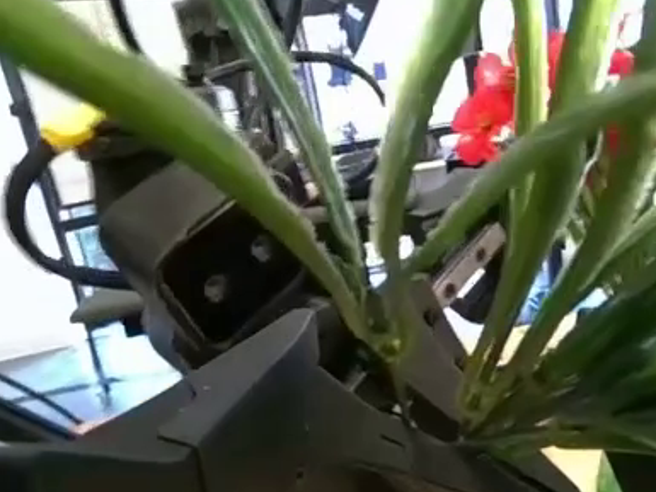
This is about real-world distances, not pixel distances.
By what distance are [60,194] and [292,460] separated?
2.899 meters

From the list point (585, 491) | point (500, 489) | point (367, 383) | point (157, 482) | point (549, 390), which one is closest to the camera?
point (157, 482)

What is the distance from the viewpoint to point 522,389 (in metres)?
0.107

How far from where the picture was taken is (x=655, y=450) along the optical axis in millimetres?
72

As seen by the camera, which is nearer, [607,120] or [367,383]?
[607,120]

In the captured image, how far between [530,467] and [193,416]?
89 millimetres

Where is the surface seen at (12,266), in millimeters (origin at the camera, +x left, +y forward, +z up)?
(1588, 3043, -102)

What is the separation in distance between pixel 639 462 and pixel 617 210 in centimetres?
4.0

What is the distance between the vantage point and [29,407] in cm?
46.5

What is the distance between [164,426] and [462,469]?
0.283ft

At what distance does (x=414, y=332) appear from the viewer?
0.503 ft

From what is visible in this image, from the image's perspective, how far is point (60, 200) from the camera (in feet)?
8.894

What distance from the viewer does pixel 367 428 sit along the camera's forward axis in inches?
5.55

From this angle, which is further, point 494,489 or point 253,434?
point 494,489

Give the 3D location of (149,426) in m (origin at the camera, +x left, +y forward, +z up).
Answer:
(0.020, 0.065, -0.020)

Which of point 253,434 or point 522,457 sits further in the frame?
point 522,457

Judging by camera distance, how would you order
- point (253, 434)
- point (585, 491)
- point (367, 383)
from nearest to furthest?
point (253, 434)
point (367, 383)
point (585, 491)

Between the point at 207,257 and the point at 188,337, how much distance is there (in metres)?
0.026

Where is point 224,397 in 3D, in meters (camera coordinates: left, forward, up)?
(0.013, 0.071, -0.019)

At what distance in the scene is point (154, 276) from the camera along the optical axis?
0.526 ft

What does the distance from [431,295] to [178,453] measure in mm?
117

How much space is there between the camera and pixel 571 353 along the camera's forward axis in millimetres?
97

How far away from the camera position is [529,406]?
0.348ft
